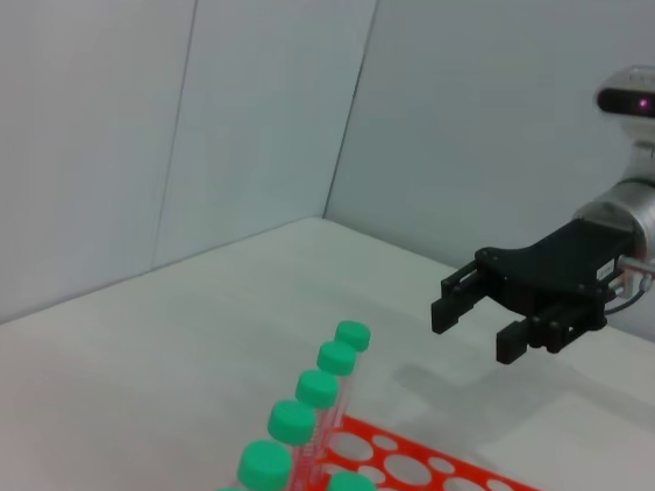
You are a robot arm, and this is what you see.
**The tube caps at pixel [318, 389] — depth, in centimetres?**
35.2 centimetres

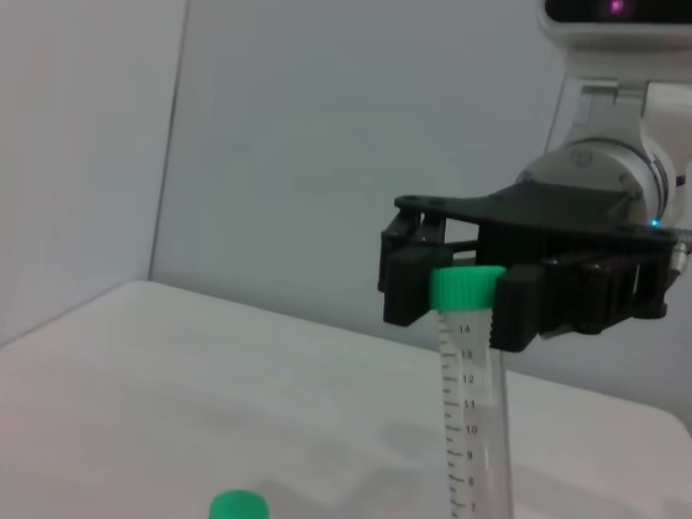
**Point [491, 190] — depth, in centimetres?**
76.0 centimetres

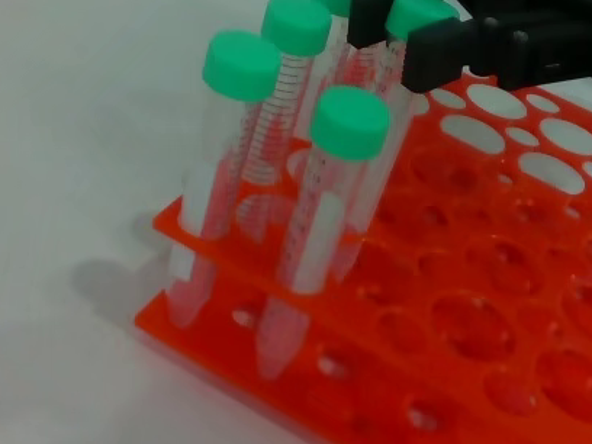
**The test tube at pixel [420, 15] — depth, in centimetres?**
26.5 centimetres

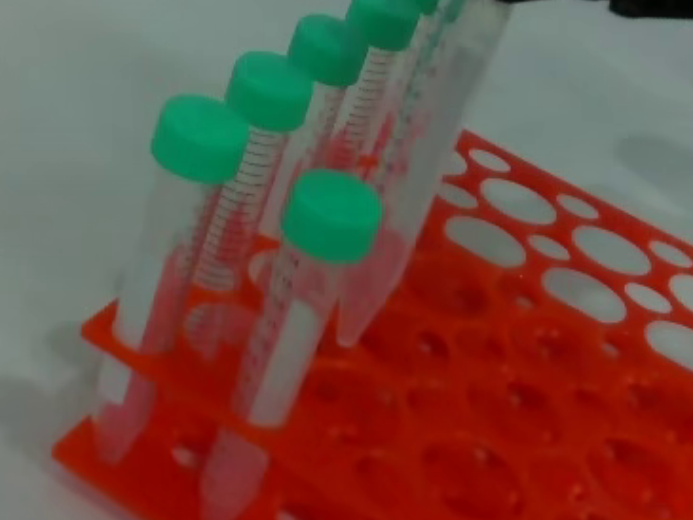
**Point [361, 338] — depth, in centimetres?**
33.7 centimetres

